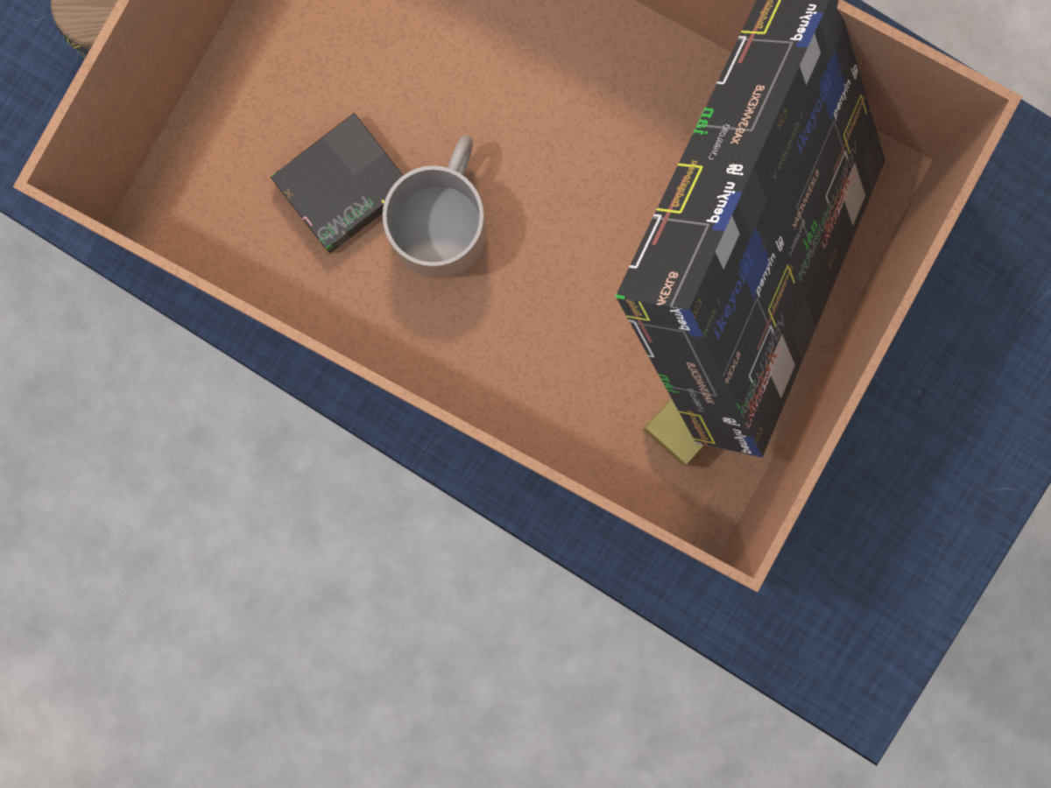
farther from viewpoint the box at (756, 224) vs the mug at (436, 217): the mug
camera distance difference the point at (502, 17) vs the point at (723, 159): 0.28 m
the point at (167, 339) observed depth: 2.21 m
sensor-to-point at (404, 772) distance: 2.18 m
distance from camera to the point at (564, 600): 2.19 m
the point at (931, 186) depth from viewpoint: 1.28 m
the point at (523, 171) depth estimate: 1.36 m
distance the point at (167, 339) to the box at (756, 224): 1.29 m
